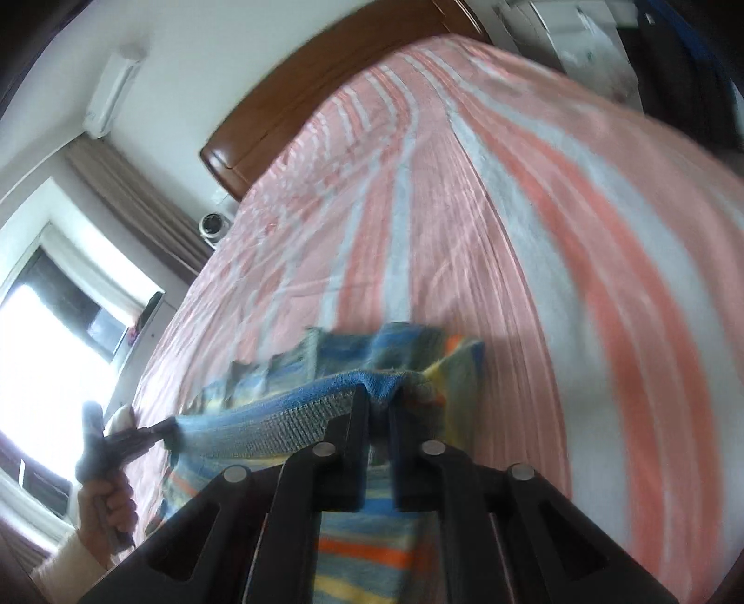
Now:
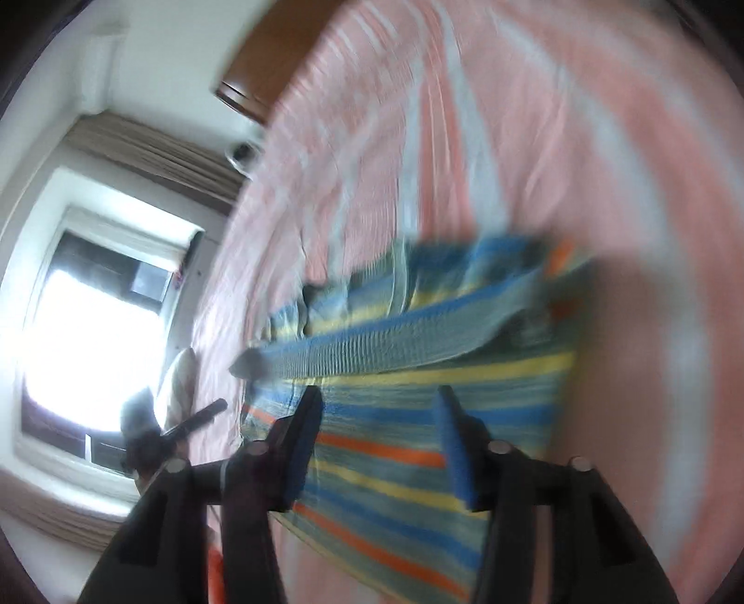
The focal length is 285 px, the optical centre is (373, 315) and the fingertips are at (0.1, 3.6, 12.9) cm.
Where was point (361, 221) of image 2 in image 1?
[290, 307]
